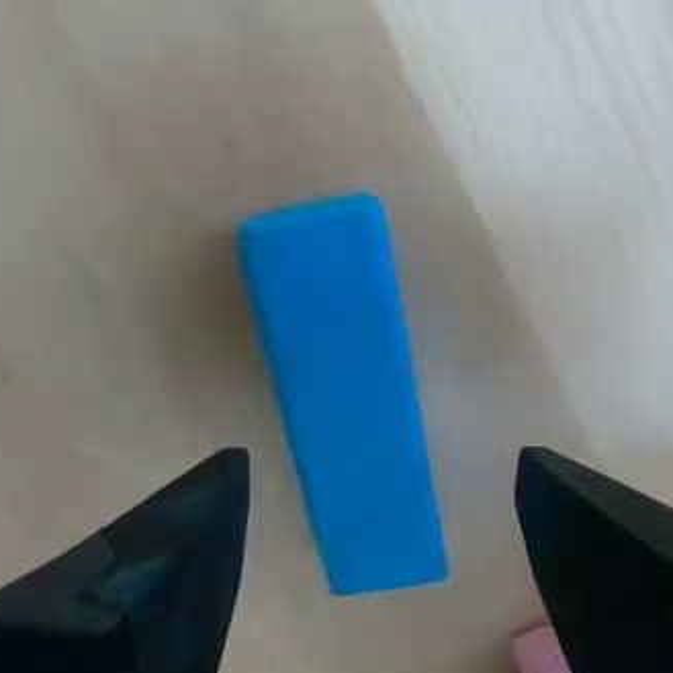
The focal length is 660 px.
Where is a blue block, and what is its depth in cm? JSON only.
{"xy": [344, 389], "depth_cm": 11.5}
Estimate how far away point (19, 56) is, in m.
0.114
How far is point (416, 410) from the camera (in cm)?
11.8
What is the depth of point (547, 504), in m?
0.101
